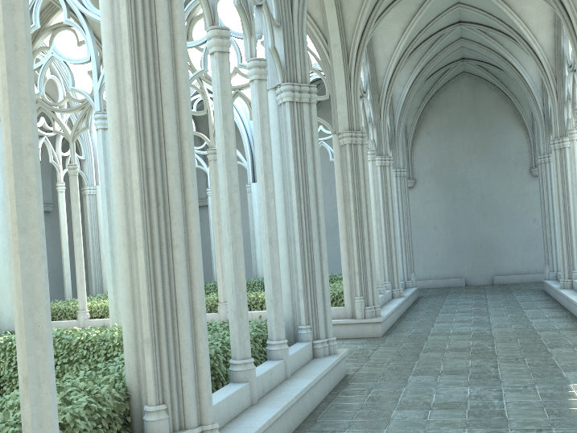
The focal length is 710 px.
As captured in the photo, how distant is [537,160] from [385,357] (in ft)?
39.6

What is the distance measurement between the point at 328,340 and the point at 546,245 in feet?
43.8

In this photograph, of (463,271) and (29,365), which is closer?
(29,365)

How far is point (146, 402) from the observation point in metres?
5.15

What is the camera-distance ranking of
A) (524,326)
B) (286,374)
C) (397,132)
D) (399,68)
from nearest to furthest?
(286,374)
(524,326)
(399,68)
(397,132)

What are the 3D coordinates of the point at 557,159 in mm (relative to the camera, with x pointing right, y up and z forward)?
(6654, 1401, 17658)

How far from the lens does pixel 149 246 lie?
202 inches

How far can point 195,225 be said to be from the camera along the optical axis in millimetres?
5333

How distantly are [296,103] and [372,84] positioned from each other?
9.16 meters

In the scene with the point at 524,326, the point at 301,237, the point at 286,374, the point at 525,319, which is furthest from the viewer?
the point at 525,319

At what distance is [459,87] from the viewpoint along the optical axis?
86.1 feet

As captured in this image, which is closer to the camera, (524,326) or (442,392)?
(442,392)

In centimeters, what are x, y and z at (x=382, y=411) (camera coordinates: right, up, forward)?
(103, -213, 771)

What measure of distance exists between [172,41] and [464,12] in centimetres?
1534

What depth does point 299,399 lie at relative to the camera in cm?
750

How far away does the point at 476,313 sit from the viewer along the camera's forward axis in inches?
657

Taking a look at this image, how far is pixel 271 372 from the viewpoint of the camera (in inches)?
300

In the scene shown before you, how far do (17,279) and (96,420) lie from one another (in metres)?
1.78

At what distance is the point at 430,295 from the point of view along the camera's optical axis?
22.8 m

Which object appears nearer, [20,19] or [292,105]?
[20,19]

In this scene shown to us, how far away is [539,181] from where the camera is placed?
70.5 feet

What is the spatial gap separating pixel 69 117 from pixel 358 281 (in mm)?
10579

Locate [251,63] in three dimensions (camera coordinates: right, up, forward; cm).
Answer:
(-42, 175, 828)
